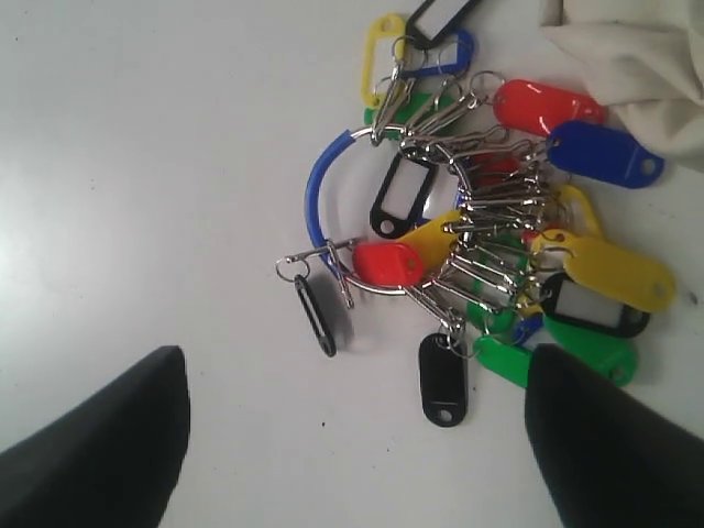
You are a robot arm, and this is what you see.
measured depth of the white table at column 133, row 165 - 339 mm
the surface at column 338, row 282 farther than the surface at column 683, row 187 by - 52 mm
the key tags at column 484, row 243 depth from viewpoint - 246 mm
the surface at column 510, row 513 distance from the key tags at column 484, row 243 - 129 mm
the surface at column 510, row 513/the surface at column 199, row 127 closer to camera - The surface at column 510, row 513
the surface at column 141, row 303 to the white table at column 133, row 165 straight line - 86 mm
extra depth of the surface at column 141, row 303 over the surface at column 516, row 407 - 85 mm
